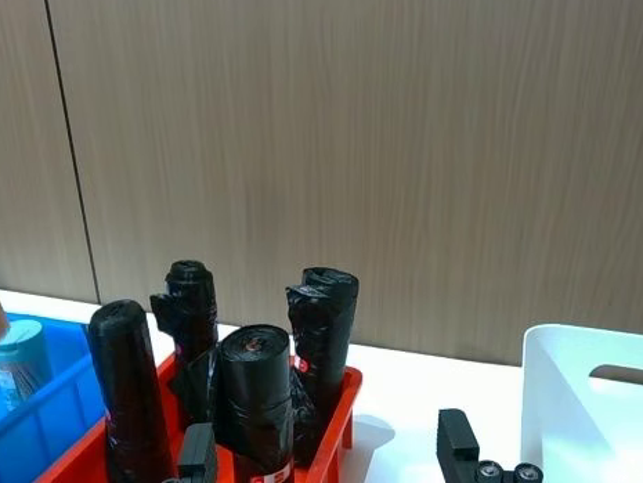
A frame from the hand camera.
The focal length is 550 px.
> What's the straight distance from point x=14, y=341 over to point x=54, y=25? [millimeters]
The real-world distance between point x=14, y=341 and point x=54, y=25 is approximately 379 millimetres.
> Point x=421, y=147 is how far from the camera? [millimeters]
Seen from the camera, point x=421, y=147 lies at a depth of 565 millimetres.
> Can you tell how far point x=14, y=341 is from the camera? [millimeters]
Point x=14, y=341 has a depth from the camera of 495 millimetres.
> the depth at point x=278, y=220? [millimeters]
Point x=278, y=220 is at a depth of 639 millimetres.
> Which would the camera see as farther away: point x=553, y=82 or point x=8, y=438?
When point x=553, y=82 and point x=8, y=438 are compared by camera distance, the farther is point x=553, y=82.
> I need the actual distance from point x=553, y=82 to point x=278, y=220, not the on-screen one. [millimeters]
The estimated distance from point x=278, y=220 to point x=553, y=82 is 320 millimetres.
